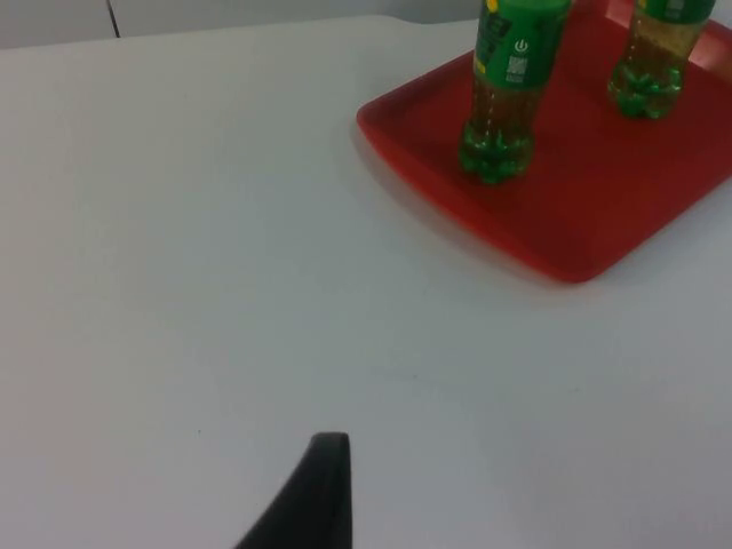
Input: What is the distance between the camera and the tray at <572, 219>? Tell me briefly.
Output: Around 55.4 cm.
Input: What's the distance from my viewpoint to the point at <304, 378>? Tell me briefly.
Output: About 45.8 cm.
Input: Which is the more faraway one, the point at <97, 137> or the capped bottle at <509, 93>? Answer in a sentence.
Output: The point at <97, 137> is further.
